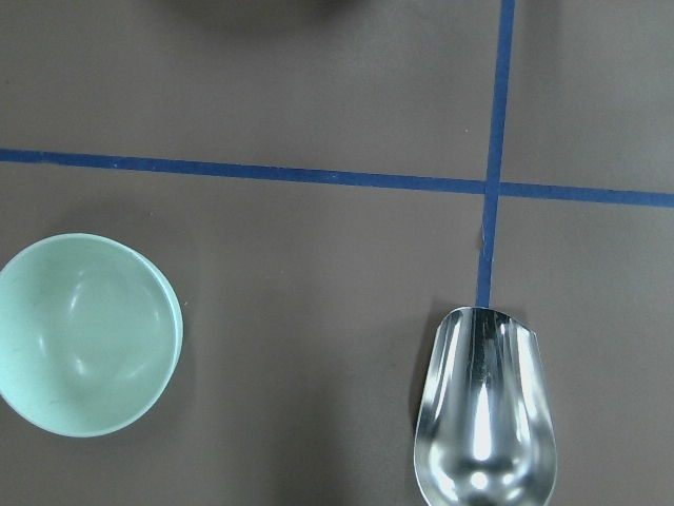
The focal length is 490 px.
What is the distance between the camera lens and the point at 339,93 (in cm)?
36.5

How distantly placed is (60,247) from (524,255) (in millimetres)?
332

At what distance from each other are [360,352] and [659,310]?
22.1 cm

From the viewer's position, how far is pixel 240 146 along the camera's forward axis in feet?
1.21

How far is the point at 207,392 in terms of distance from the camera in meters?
0.37

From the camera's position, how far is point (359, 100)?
1.196 feet

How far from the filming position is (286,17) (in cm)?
36.7

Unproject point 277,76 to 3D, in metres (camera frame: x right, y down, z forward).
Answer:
(-0.046, -0.132, 0.367)

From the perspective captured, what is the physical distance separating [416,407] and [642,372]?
0.550 feet

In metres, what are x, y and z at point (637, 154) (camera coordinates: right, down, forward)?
(0.218, -0.071, 0.355)

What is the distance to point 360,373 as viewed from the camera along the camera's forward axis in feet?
1.21

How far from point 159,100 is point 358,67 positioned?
15.4cm

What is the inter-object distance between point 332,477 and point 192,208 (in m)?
0.23

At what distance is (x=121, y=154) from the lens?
0.38 metres

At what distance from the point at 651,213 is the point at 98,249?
1.316 feet

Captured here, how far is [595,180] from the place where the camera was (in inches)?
14.04

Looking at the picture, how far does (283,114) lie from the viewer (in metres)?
0.37

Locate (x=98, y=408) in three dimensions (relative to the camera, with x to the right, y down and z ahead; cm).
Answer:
(-17.6, 11.5, 35.8)
